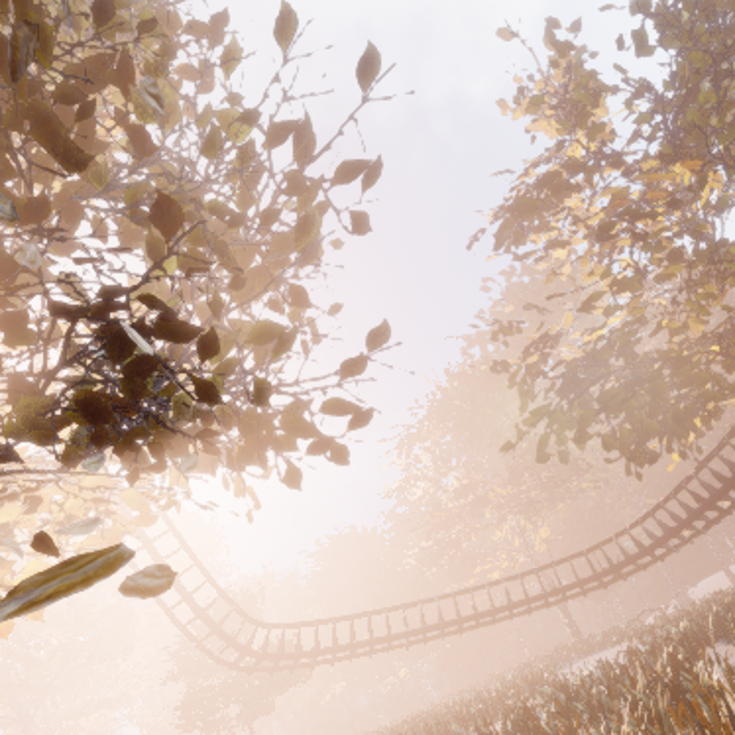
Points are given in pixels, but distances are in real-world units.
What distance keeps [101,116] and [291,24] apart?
5409 mm

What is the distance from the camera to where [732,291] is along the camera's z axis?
66.7m

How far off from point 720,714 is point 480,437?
140 ft

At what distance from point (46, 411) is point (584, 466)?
153ft

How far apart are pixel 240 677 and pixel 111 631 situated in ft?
50.5

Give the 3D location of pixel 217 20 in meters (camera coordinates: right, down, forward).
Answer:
(-2.66, -6.09, 12.78)

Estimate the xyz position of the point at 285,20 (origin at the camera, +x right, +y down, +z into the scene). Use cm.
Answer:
(-86, -369, 769)

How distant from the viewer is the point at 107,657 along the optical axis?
4486 cm

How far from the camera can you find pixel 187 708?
111 ft

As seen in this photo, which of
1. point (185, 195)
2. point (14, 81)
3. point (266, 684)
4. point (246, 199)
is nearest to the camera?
point (14, 81)

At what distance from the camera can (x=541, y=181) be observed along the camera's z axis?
18207mm

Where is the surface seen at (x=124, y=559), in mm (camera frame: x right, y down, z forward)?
(-671, 546, 1728)

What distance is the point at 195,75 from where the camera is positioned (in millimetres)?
12810

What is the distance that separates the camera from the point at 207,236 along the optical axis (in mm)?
5936

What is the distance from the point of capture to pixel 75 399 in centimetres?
643

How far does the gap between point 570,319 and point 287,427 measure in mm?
14521

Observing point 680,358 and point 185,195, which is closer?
point 185,195

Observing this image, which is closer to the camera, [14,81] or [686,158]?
[14,81]

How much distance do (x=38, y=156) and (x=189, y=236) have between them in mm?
1788

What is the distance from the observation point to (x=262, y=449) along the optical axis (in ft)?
26.4

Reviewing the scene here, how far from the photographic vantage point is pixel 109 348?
6.16 metres

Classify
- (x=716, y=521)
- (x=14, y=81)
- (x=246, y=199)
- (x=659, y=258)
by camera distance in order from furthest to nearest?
(x=716, y=521), (x=659, y=258), (x=246, y=199), (x=14, y=81)

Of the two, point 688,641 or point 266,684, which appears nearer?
point 688,641
